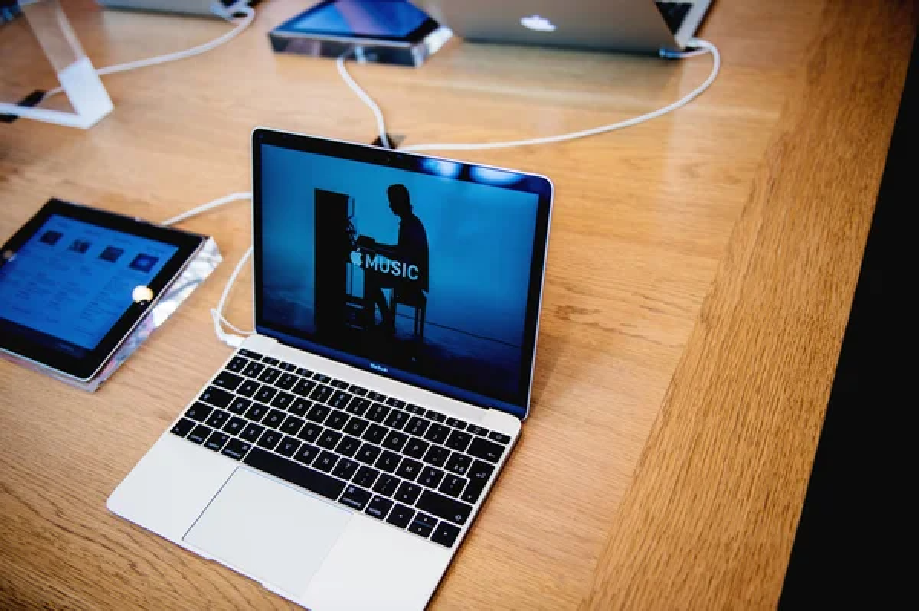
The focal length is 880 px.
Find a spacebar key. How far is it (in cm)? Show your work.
Location: (294, 473)
Edges: (247, 455), (340, 492)
Size in the image = sqrt((340 - 247)^2 + (492 - 455)^2) = 100 px
Actual size ≈ 8.5 cm
Depth = focal length * actual size / size in the image = 880 * 8.5 / 100 = 74.8 cm
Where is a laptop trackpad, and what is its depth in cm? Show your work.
Location: (268, 530)
Edges: (198, 518), (334, 544)
Size in the image = sqrt((334 - 198)^2 + (544 - 518)^2) = 138 px
Actual size ≈ 11.2 cm
Depth = focal length * actual size / size in the image = 880 * 11.2 / 138 = 71.4 cm
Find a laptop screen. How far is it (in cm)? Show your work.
Location: (400, 265)
Edges: (256, 195), (535, 330)
Size in the image = sqrt((535 - 256)^2 + (330 - 195)^2) = 310 px
Actual size ≈ 27.2 cm
Depth = focal length * actual size / size in the image = 880 * 27.2 / 310 = 77.2 cm
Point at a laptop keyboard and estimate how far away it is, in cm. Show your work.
Location: (346, 444)
Edges: (199, 398), (484, 487)
Size in the image = sqrt((484 - 199)^2 + (487 - 398)^2) = 299 px
Actual size ≈ 25.5 cm
Depth = focal length * actual size / size in the image = 880 * 25.5 / 299 = 75.1 cm
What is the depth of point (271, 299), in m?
0.849
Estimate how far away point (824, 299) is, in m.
0.794
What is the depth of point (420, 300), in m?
0.778
